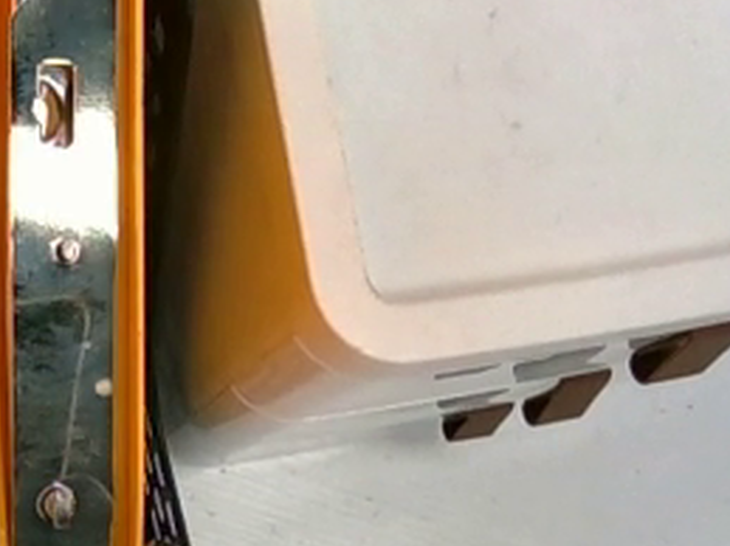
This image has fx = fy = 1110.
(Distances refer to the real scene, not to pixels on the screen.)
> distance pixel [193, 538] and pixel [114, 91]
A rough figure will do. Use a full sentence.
Measured point to point, pixel [193, 538] and pixel [114, 91] are 42 centimetres apart.
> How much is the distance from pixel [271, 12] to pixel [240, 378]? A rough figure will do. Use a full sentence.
In the real scene, pixel [271, 12] and pixel [240, 378] are separated by 12 centimetres, point to point.
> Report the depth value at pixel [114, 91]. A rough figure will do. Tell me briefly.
The camera sees pixel [114, 91] at a depth of 11 centimetres.
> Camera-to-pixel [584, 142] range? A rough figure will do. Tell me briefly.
The camera sees pixel [584, 142] at a depth of 33 centimetres.
